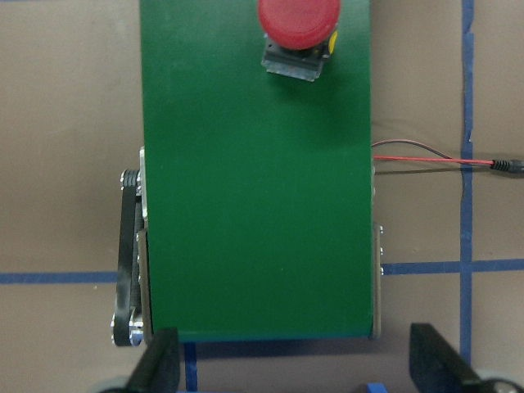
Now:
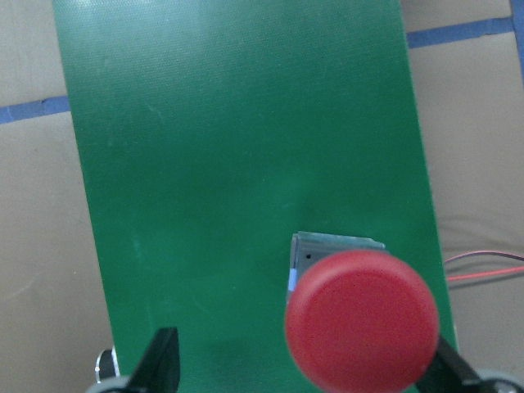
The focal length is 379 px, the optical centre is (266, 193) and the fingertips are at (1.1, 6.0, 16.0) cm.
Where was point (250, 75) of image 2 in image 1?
out of view
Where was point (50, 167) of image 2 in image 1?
[102, 37]
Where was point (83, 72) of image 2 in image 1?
out of view
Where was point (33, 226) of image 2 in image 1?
[82, 81]
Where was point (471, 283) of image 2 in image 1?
[398, 171]
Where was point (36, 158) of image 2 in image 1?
[92, 29]
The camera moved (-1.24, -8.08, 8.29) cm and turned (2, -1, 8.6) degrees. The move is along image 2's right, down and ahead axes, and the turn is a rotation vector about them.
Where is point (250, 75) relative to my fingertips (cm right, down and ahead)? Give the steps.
Match in image 1: out of view, so can't triangulate
Estimated depth: about 16.4 cm
Right of the camera = (x - centre x) * depth / focal length = (250 - 266) * 16.4 / 379 = -0.7 cm
Down from the camera = (y - centre y) * depth / focal length = (75 - 193) * 16.4 / 379 = -5.1 cm
Offset = (right, down, depth) - fingertips = (-0.7, -5.1, 16.4) - (1.1, 6.0, 16.0) = (-1.8, -11.1, 0.4) cm
Is that point where the fingertips would close? no
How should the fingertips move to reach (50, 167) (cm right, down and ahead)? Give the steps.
Match in image 1: (102, 37)
Lens distortion: small
With the camera's turn undone = (102, 37) rotated by (-2, 1, -8.6) degrees = (92, 78)
Shift in y = 78 - 167 = -89 px
Pixels from centre = 78 - 193 = -115 px
Depth = (focal length * move down - pixels from centre * move ahead) / shift = (379 * (-8.08) - (-115) * 8.29) / (-89) = (-3062.32 - (-953.35)) / (-89) = -2108.97 / (-89) = 23.7 cm
Right of the camera = (x - centre x) * depth / focal length = (50 - 266) * 23.7 / 379 = -13.5 cm
Down from the camera = (y - centre y) * depth / focal length = (167 - 193) * 23.7 / 379 = -1.6 cm
Offset = (right, down, depth) - fingertips = (-13.5, -1.6, 23.7) - (1.1, 6.0, 16.0) = (-14.6, -7.6, 7.7) cm
Is that point where the fingertips would close? no
